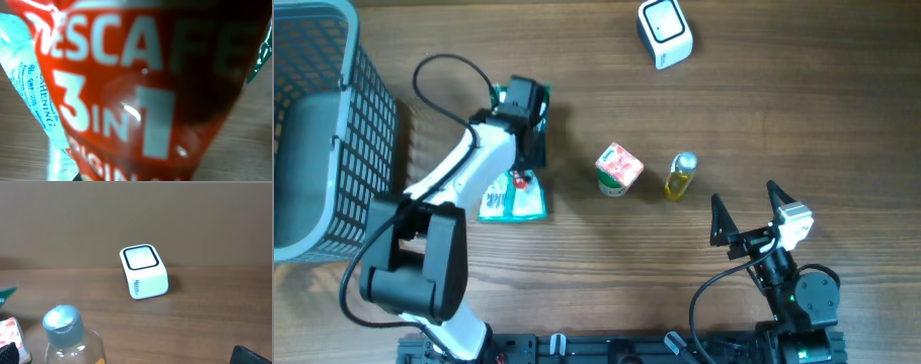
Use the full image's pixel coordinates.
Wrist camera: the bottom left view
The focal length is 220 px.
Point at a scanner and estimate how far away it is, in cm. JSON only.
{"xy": [144, 271], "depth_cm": 48.8}
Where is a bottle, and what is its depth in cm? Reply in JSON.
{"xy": [76, 353], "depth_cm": 18.4}
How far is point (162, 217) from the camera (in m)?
0.577
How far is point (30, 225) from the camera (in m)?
0.698
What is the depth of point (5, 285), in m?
0.682
